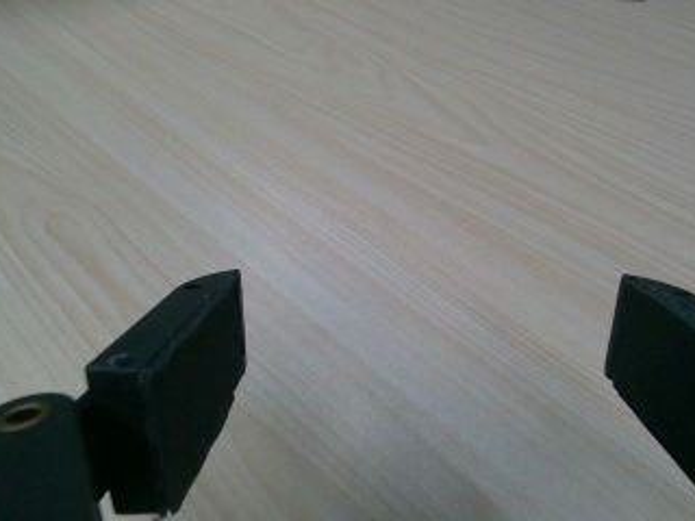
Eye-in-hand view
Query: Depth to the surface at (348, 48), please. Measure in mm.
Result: 285 millimetres
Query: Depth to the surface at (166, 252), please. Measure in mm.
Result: 178 millimetres
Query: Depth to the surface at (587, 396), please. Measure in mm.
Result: 146 millimetres
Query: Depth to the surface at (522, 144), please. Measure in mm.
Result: 232 millimetres
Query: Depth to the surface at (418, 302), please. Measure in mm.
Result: 167 millimetres
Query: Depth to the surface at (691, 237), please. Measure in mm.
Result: 195 millimetres
